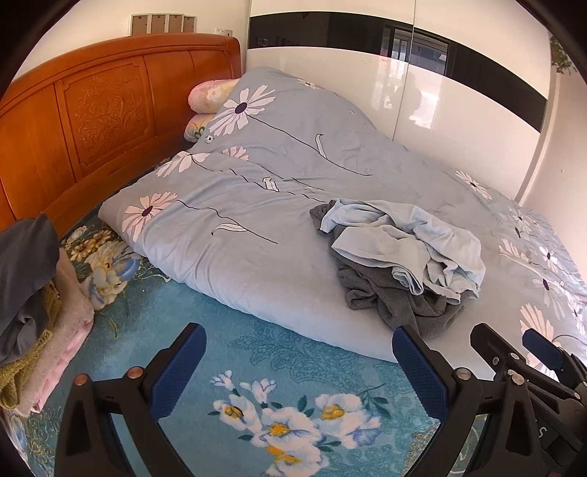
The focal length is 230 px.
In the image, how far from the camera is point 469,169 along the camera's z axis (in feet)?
3.49

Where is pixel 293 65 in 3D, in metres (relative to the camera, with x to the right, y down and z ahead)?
(-0.023, -1.244, 1.075)

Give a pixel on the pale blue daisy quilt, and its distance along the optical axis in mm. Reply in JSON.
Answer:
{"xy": [239, 205], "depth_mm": 463}

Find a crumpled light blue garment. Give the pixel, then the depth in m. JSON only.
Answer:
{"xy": [403, 242], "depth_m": 0.331}

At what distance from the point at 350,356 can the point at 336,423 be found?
0.347 feet

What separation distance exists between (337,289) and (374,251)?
0.263 feet

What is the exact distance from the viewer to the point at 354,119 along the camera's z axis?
0.80 metres

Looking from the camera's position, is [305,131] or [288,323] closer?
[288,323]

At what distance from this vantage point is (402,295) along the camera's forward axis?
0.29 meters

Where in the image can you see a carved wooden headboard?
(91,110)

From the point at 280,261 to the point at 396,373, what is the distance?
26.1cm

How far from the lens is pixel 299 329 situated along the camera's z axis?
12.30 inches

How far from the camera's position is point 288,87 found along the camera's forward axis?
2.108 feet

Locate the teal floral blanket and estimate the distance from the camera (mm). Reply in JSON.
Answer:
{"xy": [278, 371], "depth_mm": 288}

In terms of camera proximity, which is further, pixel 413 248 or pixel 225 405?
pixel 413 248

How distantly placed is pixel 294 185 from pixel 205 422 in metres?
0.54

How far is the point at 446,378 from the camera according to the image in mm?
62

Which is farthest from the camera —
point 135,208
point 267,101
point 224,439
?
point 267,101

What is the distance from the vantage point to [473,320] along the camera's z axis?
300 millimetres

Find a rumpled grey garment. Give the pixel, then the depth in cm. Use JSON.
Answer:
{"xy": [396, 293], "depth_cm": 29.1}

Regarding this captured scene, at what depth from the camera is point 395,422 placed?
0.23 m

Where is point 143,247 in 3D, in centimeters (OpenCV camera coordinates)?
(-29.7, -1.9, 36.3)
